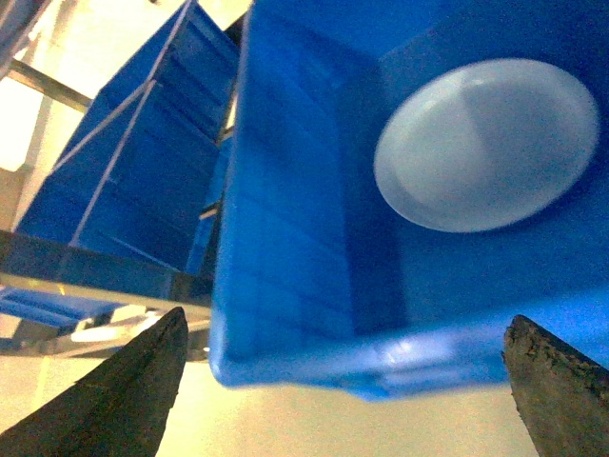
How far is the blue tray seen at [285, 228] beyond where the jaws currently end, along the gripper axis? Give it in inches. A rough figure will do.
About 8in, forward only.
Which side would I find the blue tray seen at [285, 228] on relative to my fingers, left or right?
left
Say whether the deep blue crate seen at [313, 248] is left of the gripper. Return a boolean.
True
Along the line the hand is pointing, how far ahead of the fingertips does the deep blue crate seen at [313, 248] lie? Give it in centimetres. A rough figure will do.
23cm in the pointing direction.
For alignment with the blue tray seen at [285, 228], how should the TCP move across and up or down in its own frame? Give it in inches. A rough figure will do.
Shift 1in left and 4in down.
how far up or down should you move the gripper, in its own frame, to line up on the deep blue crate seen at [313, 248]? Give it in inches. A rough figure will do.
Go 5in down.
